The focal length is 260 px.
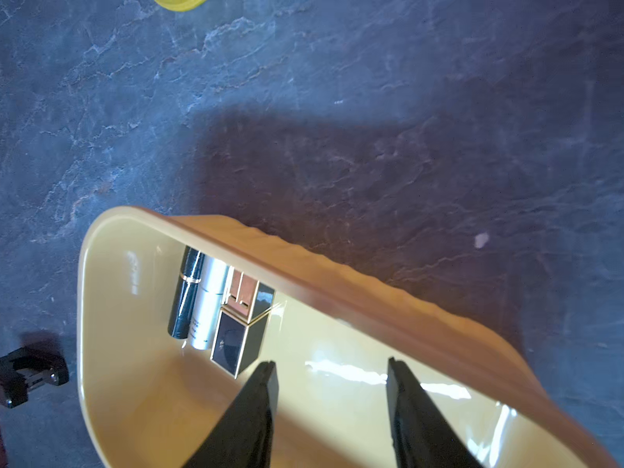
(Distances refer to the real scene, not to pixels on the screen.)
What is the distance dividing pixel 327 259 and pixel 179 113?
14.5 cm

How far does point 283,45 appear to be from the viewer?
0.493 feet

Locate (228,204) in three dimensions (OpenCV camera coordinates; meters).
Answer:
(-0.057, -0.020, 0.186)

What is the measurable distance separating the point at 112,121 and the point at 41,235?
7.07 inches

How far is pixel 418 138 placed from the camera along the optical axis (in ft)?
0.414

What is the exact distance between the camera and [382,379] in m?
0.149

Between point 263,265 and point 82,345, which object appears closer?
point 263,265

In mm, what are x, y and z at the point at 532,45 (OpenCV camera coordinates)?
(92, -73, 102)

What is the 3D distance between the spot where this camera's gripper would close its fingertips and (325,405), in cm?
9.0

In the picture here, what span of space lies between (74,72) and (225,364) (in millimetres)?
267

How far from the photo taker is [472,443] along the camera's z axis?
133 millimetres

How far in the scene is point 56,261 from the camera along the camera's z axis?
0.998ft

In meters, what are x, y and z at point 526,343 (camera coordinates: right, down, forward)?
(0.102, 0.048, 0.119)

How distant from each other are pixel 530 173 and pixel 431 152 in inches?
1.68

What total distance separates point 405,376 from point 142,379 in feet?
0.624

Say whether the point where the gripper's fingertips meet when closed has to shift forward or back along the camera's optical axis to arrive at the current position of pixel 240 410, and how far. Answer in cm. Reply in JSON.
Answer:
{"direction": "back", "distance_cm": 2.2}

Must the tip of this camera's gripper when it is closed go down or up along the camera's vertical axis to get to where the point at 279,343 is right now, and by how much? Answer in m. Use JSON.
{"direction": "down", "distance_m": 0.019}

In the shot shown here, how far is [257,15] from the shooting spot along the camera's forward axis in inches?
6.09

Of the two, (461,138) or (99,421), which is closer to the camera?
(461,138)

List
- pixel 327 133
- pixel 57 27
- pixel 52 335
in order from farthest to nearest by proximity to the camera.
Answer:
1. pixel 52 335
2. pixel 57 27
3. pixel 327 133

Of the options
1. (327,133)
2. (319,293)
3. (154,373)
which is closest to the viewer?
(319,293)

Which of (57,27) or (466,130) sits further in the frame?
(57,27)

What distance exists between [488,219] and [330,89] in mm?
102

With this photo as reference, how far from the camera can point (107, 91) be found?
0.224 m

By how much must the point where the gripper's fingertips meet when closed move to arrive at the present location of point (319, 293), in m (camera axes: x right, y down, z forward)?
(-0.004, -0.031, -0.010)

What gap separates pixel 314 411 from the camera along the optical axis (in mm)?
173

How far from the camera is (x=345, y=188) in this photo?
0.147 meters
